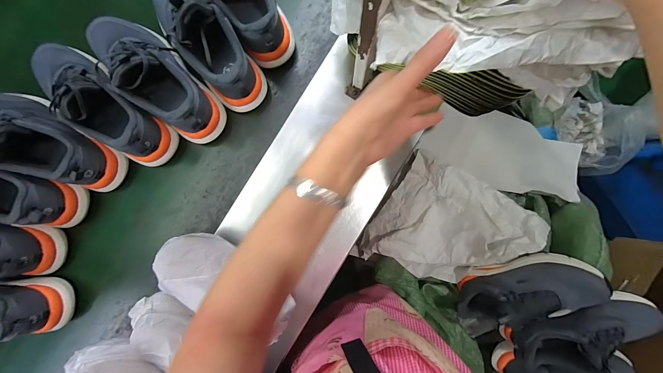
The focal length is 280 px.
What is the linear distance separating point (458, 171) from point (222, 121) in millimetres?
532

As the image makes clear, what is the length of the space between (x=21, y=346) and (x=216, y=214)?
545mm

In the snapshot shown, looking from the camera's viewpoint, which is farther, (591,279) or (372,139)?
(591,279)

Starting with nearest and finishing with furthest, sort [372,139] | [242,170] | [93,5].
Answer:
1. [372,139]
2. [242,170]
3. [93,5]

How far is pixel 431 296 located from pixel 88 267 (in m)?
0.818

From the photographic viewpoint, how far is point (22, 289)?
1.736ft

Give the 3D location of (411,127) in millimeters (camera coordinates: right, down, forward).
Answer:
(86, -64, 301)

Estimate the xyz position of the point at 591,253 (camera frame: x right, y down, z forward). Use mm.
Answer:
(580, 150, 622)

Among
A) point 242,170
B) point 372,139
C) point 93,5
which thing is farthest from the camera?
point 93,5

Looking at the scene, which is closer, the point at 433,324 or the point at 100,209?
the point at 100,209

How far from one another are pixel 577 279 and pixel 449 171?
334mm

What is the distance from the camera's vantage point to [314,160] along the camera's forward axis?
0.832 ft

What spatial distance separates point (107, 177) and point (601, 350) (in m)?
1.000

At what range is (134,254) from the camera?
59.3 centimetres

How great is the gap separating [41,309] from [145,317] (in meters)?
0.219

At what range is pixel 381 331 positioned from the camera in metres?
0.483

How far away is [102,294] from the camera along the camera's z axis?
1.927 ft

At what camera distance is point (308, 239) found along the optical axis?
0.850 ft

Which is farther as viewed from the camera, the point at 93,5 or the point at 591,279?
the point at 93,5

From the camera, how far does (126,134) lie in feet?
1.442

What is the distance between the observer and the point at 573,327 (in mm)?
576

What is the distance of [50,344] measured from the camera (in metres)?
0.606

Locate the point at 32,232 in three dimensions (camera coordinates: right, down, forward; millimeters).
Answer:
(-524, 80, 489)
